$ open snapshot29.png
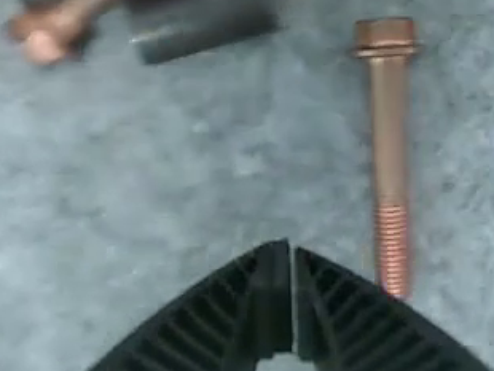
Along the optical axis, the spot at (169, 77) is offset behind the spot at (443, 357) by 94 mm.
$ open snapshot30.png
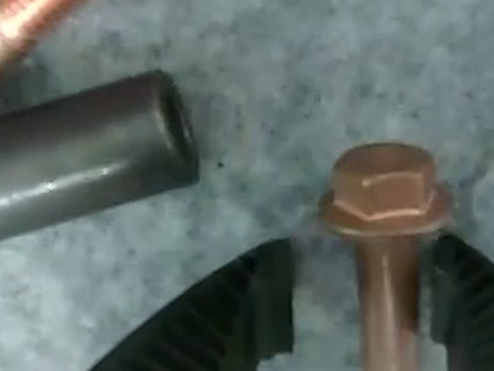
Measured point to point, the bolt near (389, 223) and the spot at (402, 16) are 33 mm apart.
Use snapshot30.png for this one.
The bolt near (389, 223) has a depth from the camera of 101 mm.
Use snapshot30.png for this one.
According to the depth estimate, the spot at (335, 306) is 126 mm from the camera.
